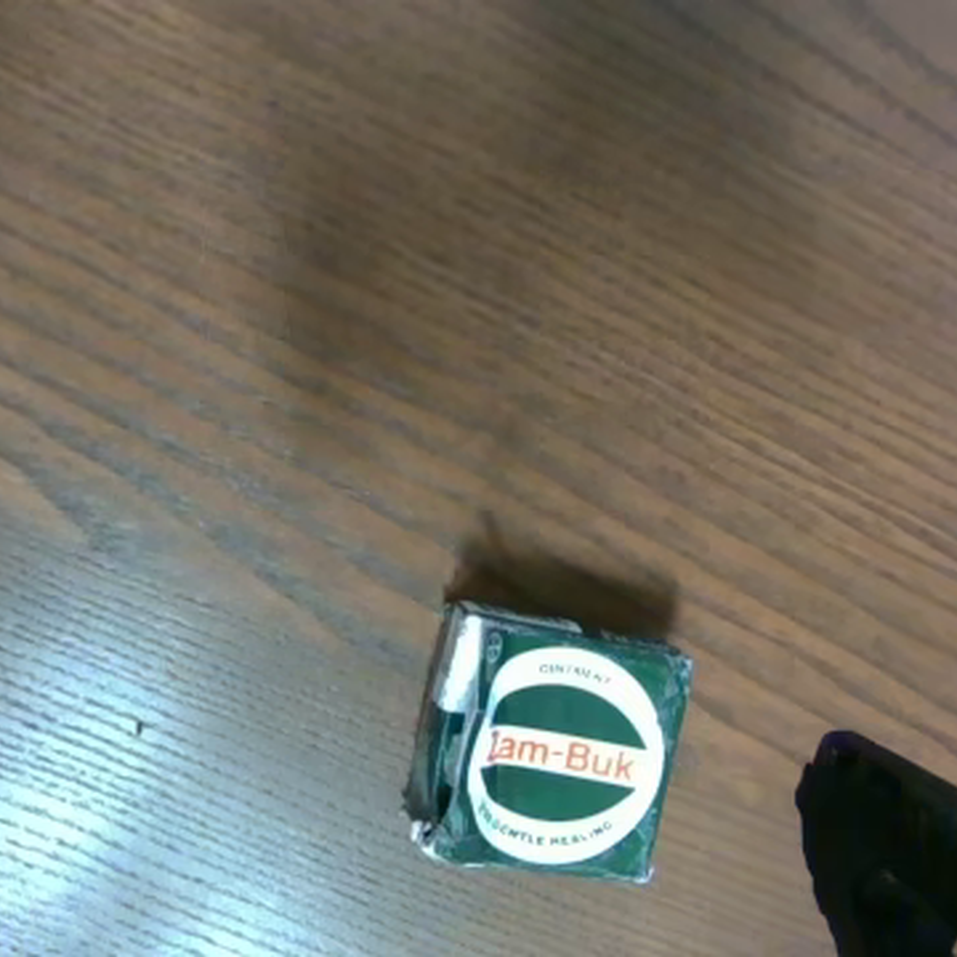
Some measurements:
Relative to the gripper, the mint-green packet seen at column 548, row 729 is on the right.
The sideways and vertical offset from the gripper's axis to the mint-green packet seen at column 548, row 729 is 44 millimeters right and 79 millimeters down.
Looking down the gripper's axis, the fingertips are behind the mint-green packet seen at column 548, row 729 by 96 millimeters.
